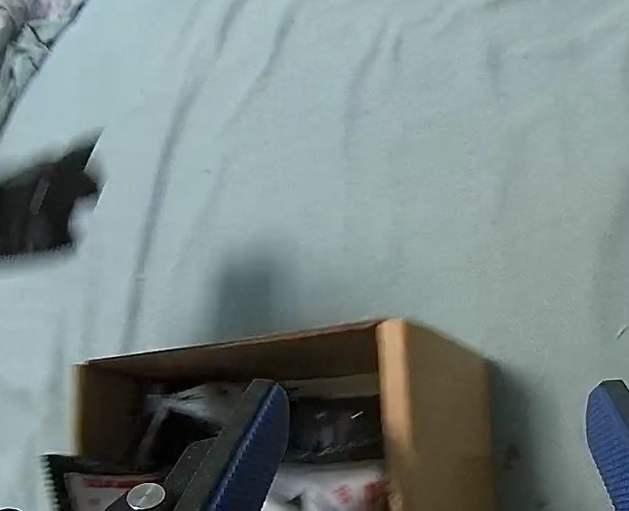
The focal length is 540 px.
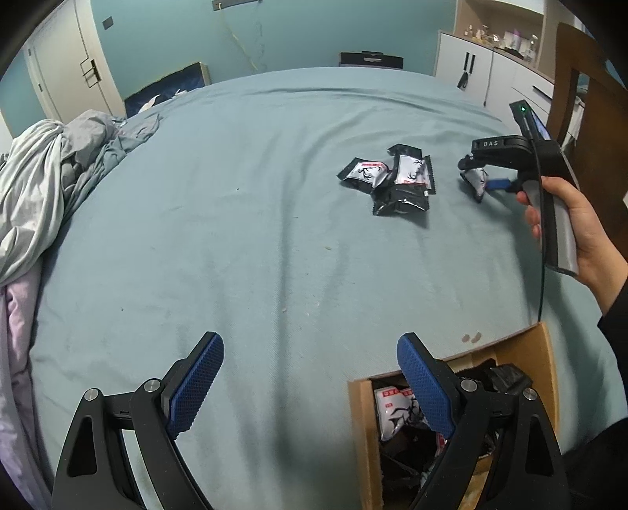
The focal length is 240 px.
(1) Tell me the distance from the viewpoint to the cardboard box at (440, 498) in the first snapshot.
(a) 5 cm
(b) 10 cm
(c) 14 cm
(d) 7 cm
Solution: (c)
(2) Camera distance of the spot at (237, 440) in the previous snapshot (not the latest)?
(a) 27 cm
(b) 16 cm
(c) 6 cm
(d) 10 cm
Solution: (d)
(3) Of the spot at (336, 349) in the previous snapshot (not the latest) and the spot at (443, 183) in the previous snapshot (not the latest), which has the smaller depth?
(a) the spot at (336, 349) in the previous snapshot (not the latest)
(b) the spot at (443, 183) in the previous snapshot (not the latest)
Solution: (a)
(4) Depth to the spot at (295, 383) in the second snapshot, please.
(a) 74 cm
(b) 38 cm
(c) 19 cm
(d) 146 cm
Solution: (c)
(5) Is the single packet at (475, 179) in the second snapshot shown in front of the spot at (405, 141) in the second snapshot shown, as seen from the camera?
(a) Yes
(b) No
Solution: (a)
